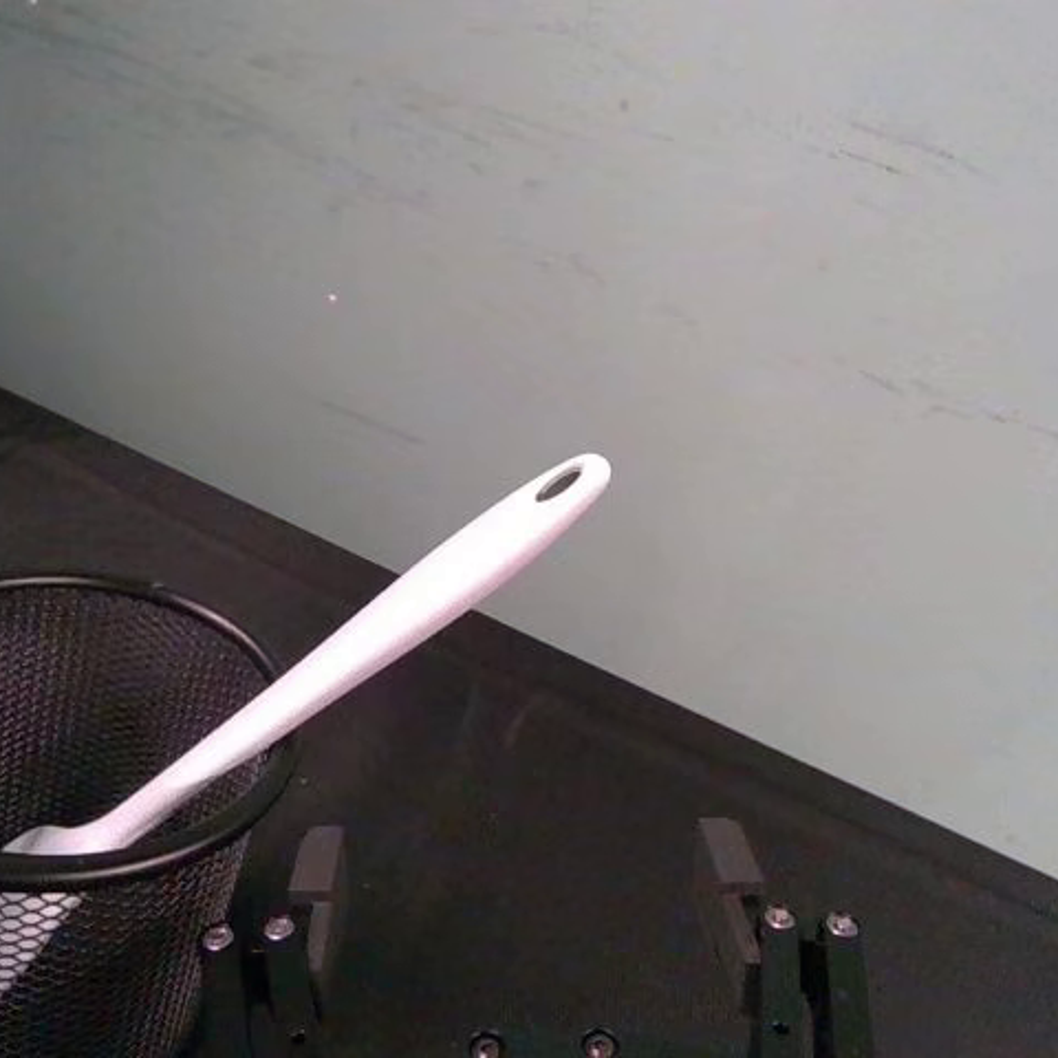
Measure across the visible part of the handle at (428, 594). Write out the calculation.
True size ~ 12.9 cm
Edges: (97, 834), (608, 465)
Apparent size = sqrt((608 - 97)**2 + (834 - 465)**2) = 630 px
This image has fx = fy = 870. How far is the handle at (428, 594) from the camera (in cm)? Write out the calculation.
Distance from the camera = focal length * true size / apparent size = 870 * 12.9 / 630 = 17.8 cm
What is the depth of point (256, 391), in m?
0.787
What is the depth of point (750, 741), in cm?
41.1
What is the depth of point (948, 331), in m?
0.601
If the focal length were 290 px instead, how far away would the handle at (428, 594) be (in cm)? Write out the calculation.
Distance from the camera = focal length * true size / apparent size = 290 * 12.9 / 630 = 5.9 cm
